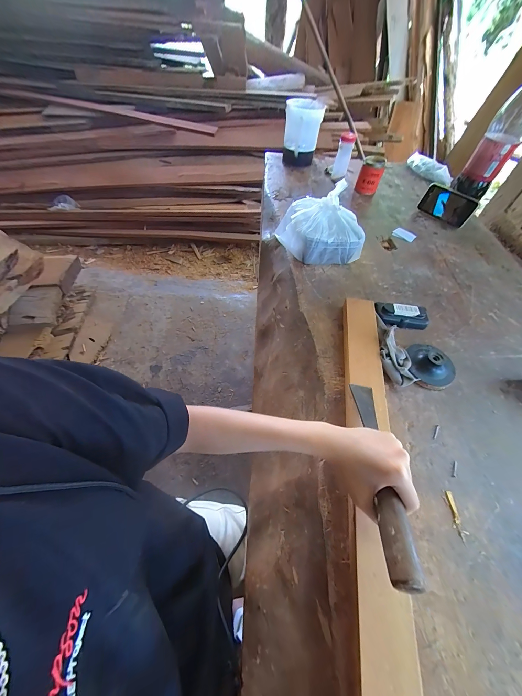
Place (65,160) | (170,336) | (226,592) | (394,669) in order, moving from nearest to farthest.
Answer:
(394,669)
(226,592)
(170,336)
(65,160)

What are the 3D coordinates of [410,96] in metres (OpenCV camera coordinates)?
(0.992, -1.675, 1.669)

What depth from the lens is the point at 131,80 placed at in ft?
5.79

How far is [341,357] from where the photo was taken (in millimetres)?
453

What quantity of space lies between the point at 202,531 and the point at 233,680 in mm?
167

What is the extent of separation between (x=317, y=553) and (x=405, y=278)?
0.56 metres

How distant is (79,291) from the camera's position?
1.38m

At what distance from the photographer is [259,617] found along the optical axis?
0.35 m

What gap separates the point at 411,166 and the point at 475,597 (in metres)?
1.13

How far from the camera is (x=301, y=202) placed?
0.56 metres

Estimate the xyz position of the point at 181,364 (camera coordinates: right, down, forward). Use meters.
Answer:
(-0.397, 0.083, 1.249)

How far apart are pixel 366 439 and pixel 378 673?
0.20 m

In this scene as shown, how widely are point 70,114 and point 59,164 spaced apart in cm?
28.7

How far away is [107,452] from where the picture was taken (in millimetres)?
244

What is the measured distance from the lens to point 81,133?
61.27 inches

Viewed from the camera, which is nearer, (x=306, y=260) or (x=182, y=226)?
(x=306, y=260)

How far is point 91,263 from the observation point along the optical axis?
5.599ft

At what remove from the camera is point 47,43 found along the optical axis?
1.11 metres

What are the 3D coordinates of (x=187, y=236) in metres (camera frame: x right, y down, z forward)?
(-0.517, -0.789, 1.772)

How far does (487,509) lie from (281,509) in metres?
0.28

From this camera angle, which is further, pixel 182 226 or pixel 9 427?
pixel 182 226

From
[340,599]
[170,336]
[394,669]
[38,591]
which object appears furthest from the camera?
[170,336]

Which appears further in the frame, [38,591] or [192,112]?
[192,112]
